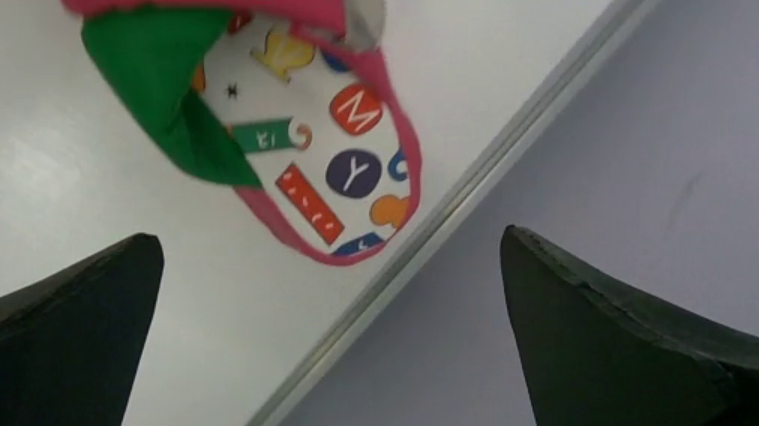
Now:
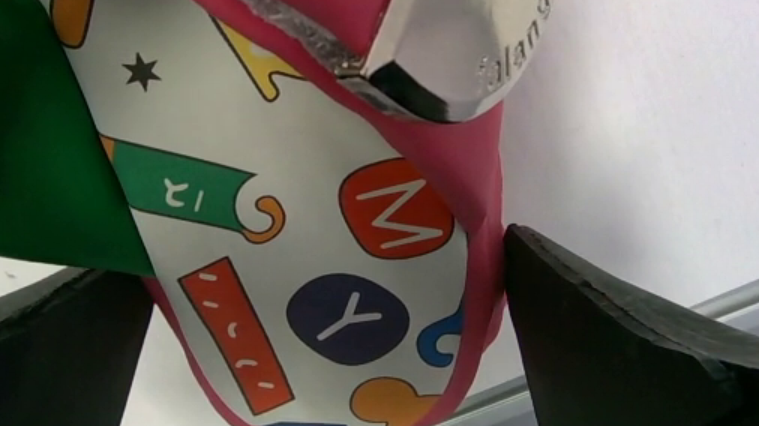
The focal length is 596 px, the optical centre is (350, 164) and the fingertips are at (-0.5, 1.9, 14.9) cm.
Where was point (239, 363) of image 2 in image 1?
[313, 218]
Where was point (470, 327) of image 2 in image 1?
[408, 154]
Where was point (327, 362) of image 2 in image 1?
[353, 200]
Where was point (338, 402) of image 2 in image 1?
[365, 221]
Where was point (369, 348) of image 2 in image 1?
[368, 184]
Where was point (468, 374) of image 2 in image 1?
[417, 178]
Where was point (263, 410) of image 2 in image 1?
[332, 241]
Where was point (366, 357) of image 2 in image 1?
[369, 190]
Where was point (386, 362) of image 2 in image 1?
[378, 188]
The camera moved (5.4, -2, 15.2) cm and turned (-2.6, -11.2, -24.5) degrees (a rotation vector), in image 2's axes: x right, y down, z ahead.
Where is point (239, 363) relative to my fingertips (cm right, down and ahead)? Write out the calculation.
Match in image 1: (313, 218)
Lens distortion: small
With the camera's turn undone = (313, 218) rotated by (2.6, 11.2, 24.5) degrees = (413, 196)
Shift in x = 413 - 239 = 174 px
Pixels from centre = 413 - 350 = 63 px
Depth = (focal length * move right - pixels from centre * move ahead) / shift = (596 * 5.4 - 63 * 15.2) / 174 = (3218.4 - 957.6) / 174 = 2260.8 / 174 = 13.0 cm
Right of the camera = (x - centre x) * depth / focal length = (239 - 350) * 13.0 / 596 = -2.4 cm
Down from the camera = (y - centre y) * depth / focal length = (363 - 164) * 13.0 / 596 = 4.3 cm
From the fingertips = (right, down, depth) - fingertips = (-2.4, 4.3, 13.0) - (-0.5, 1.9, 14.9) = (-1.9, 2.4, -1.9) cm
Between the fingers? maybe
